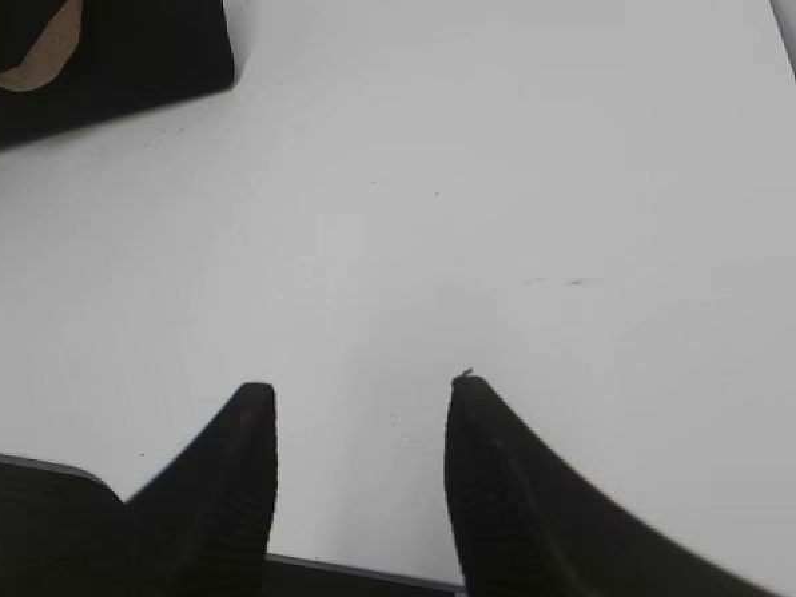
Question: Tell the distance of the fingers tips to the bag at x=143, y=54.
Answer: 386 mm

